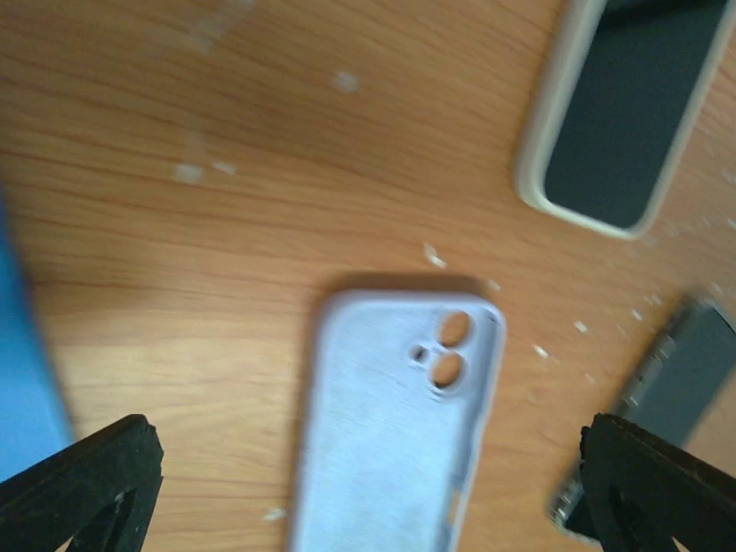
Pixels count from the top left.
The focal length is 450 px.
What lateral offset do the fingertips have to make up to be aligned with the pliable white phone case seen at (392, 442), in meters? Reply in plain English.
Probably 0.009 meters to the right.
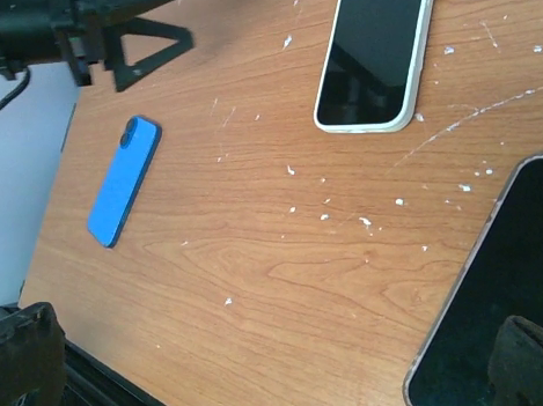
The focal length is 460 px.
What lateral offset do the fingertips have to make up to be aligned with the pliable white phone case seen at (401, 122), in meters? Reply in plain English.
Probably 0.077 meters to the right.
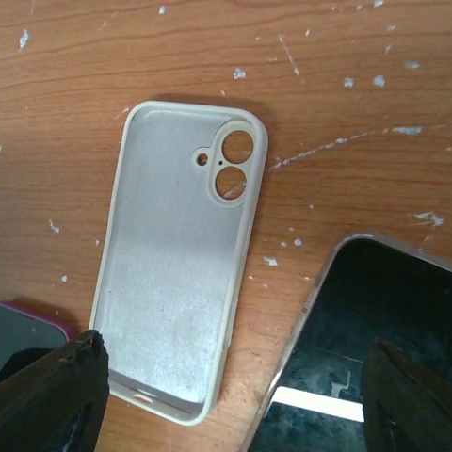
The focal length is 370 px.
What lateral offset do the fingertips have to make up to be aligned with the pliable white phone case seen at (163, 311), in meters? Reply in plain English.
Probably 0.038 meters to the left.
